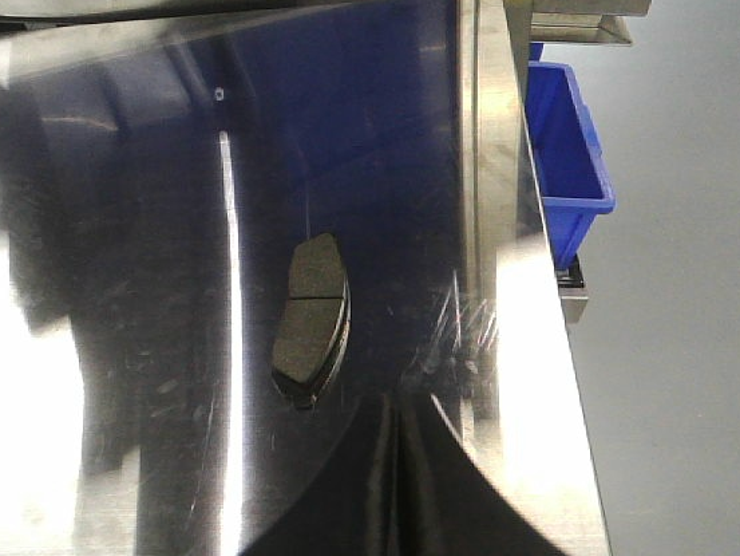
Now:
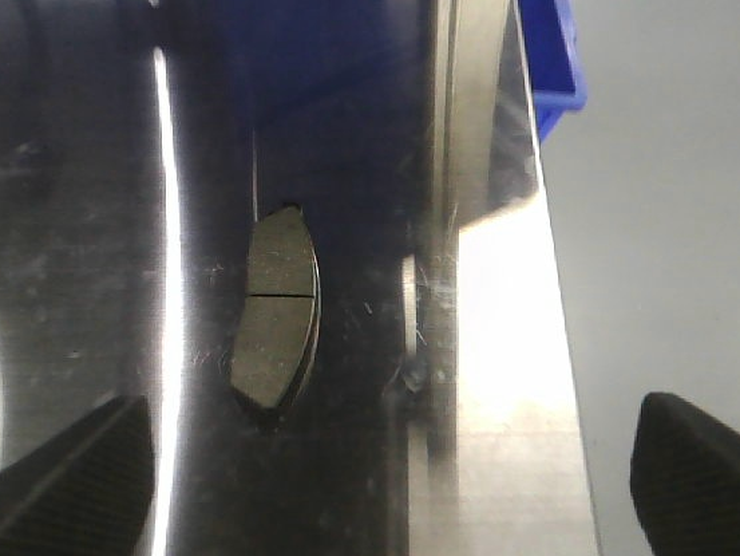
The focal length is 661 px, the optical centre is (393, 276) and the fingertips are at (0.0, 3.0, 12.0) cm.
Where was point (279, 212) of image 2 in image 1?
[316, 237]
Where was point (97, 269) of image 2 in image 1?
[167, 290]
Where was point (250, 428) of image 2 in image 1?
[287, 404]
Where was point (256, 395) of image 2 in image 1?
[291, 373]
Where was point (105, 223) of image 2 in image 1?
[175, 256]
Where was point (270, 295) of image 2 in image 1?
[307, 298]
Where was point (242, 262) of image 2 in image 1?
[286, 277]
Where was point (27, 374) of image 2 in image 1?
[106, 368]
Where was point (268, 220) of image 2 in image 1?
[307, 243]
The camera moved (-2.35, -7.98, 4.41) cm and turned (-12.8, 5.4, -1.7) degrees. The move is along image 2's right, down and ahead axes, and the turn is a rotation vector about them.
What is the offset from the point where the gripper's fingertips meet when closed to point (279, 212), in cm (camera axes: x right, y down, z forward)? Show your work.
Same point in image 1: (316, 237)
Lens distortion: small
Without the rotation = (316, 237) rotated by (12.8, -5.4, 1.7) degrees = (251, 79)
Parallax in y = 79 - 212 = -133 px
Pixels from centre = 79 - 276 = -197 px
Depth = (focal length × move down - pixels from centre × move ahead) / parallax = (661 × (-7.98) - (-197) × 4.41) / (-133) = (-5274.78 - (-868.77)) / (-133) = -4406.01 / (-133) = 33.1 cm
Right of the camera = (x - centre x) × depth / focal length = (279 - 393) × 33.1 / 661 = -5.7 cm
Down from the camera = (y - centre y) × depth / focal length = (212 - 276) × 33.1 / 661 = -3.2 cm
Offset = (right, down, depth) - fingertips = (-5.7, -3.2, 33.1) - (0.0, 3.0, 12.0) = (-5.7, -6.2, 21.1) cm
Between the fingers? no
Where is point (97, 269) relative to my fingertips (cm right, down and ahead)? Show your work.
Same point in image 1: (167, 290)
Lens distortion: small
Without the rotation = (167, 290) rotated by (12.8, -5.4, 1.7) degrees = (91, 130)
Parallax in y = 130 - 269 = -139 px
Pixels from centre = 130 - 276 = -146 px
Depth = (focal length × move down - pixels from centre × move ahead) / parallax = (661 × (-7.98) - (-146) × 4.41) / (-139) = (-5274.78 - (-643.86)) / (-139) = -4630.92 / (-139) = 33.3 cm
Right of the camera = (x - centre x) × depth / focal length = (97 - 393) × 33.3 / 661 = -14.9 cm
Down from the camera = (y - centre y) × depth / focal length = (269 - 276) × 33.3 / 661 = -0.4 cm
Offset = (right, down, depth) - fingertips = (-14.9, -0.4, 33.3) - (0.0, 3.0, 12.0) = (-14.9, -3.4, 21.3) cm
Between the fingers? no
